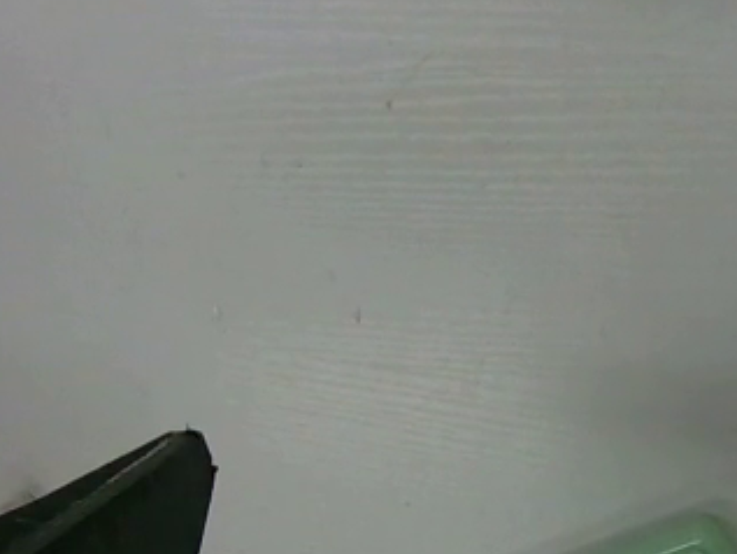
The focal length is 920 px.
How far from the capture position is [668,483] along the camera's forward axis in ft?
0.89

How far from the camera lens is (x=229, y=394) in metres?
0.33

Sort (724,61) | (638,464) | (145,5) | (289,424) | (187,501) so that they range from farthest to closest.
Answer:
(289,424)
(145,5)
(638,464)
(724,61)
(187,501)

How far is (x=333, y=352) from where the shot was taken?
0.31 metres

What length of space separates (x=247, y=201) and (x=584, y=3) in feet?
0.40

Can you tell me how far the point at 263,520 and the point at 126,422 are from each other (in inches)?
2.48

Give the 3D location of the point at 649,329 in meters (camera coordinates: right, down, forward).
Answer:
(0.082, 0.015, 0.260)

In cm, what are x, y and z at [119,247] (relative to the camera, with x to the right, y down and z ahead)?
(-8.5, -1.0, 32.8)

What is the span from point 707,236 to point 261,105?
0.459 feet

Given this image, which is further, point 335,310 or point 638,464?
point 335,310

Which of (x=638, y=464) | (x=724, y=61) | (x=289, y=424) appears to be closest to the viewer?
(x=724, y=61)

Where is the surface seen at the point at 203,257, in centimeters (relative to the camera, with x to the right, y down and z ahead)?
(-5.4, -0.6, 31.5)

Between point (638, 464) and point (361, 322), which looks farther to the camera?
point (361, 322)

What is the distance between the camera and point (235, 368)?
0.32 metres

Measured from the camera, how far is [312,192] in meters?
0.29

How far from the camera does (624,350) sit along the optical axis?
26.5cm

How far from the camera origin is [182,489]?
140 mm

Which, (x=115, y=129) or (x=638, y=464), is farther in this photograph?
(x=115, y=129)

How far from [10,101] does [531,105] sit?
0.18 metres

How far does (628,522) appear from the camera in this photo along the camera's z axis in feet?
0.92

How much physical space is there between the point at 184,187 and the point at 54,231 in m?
0.06

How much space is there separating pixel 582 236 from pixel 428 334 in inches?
2.33

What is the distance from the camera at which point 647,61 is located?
0.791 feet
